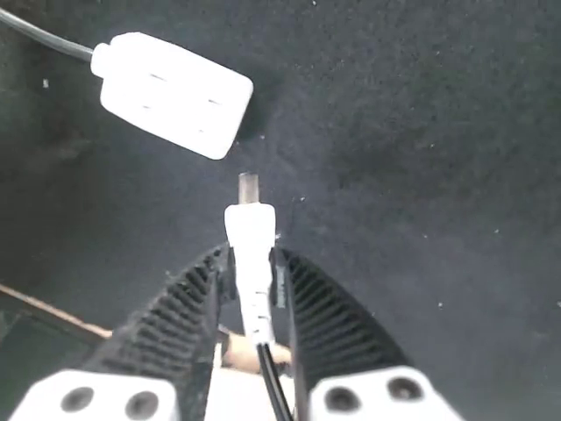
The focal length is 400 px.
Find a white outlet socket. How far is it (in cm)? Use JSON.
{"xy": [171, 92], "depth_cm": 14.0}
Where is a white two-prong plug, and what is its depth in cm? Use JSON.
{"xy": [252, 230], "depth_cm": 12.9}
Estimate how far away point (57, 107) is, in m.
0.16
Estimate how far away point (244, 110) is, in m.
0.15
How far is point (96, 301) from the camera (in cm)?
21.9
